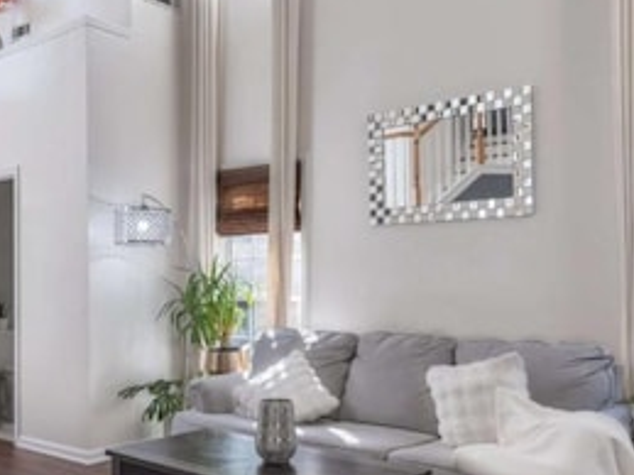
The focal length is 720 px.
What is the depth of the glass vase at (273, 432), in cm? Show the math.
Opposite edges: (276, 397), (276, 466)
Actual size ≈ 27.9 cm
Size in pixels = 466 - 397 = 69 px
Depth = focal length * actual size / size in pixels = 720 * 27.9 / 69 = 291.1 cm
